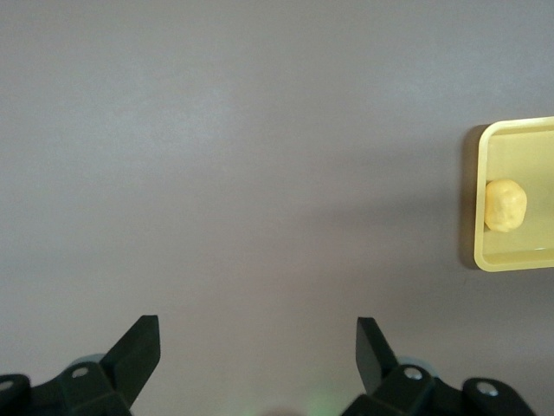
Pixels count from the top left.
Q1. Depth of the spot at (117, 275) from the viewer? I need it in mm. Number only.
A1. 609

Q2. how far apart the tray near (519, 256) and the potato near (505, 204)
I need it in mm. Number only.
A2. 116

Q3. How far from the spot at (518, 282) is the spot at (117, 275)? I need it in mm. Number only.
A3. 733

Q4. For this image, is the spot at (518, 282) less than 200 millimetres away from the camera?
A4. No

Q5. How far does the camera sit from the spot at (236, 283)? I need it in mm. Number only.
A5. 611

